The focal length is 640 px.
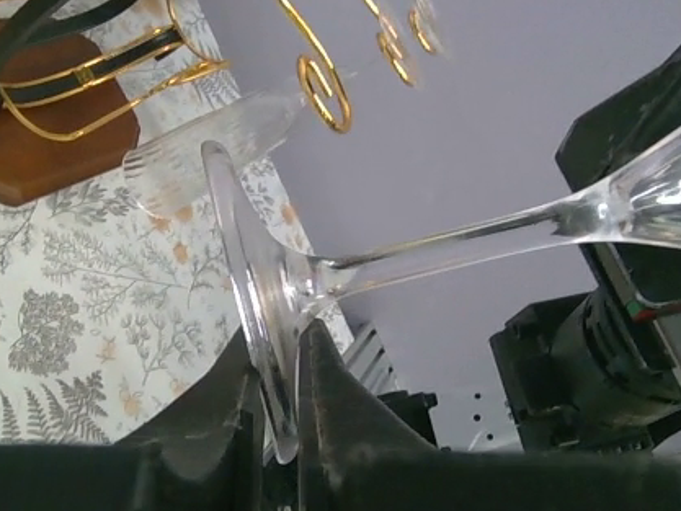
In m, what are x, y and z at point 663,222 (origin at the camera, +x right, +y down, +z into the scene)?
(0.072, -0.007, 0.148)

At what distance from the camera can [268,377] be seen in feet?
0.36

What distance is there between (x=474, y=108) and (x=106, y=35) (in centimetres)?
45.1

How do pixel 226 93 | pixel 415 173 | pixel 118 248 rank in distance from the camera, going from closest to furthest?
pixel 118 248, pixel 226 93, pixel 415 173

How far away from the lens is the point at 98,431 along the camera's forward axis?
0.42 meters

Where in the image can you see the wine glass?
(466,242)

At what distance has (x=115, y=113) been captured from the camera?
0.53 m

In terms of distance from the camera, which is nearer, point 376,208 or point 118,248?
point 118,248

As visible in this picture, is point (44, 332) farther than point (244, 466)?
Yes

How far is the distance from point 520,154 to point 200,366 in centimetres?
49.2

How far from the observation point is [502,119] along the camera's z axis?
81.0cm

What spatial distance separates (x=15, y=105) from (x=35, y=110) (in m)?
0.04

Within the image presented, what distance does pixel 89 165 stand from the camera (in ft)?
1.61

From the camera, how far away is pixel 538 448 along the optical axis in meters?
0.33

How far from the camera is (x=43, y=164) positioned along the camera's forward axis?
0.44 m

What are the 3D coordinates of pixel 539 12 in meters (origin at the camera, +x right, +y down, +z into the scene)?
(0.235, -0.289, 0.767)

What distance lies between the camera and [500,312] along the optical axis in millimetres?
876

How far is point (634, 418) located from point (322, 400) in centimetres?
23.1
